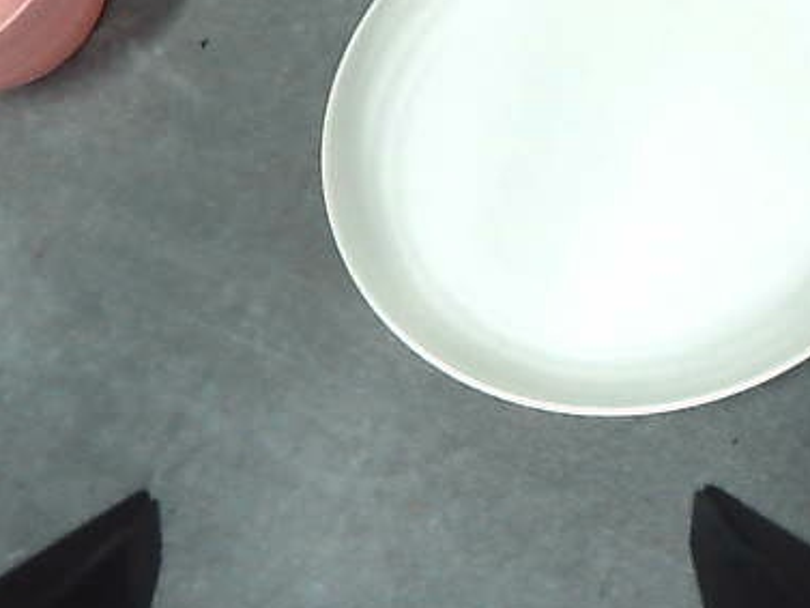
From the fingertips, how would one move along the gripper's axes to arrive at the plate at (639,125)? Reply in plain English. 7.4 cm right, 0.3 cm up and 23.1 cm forward in the hand's frame.
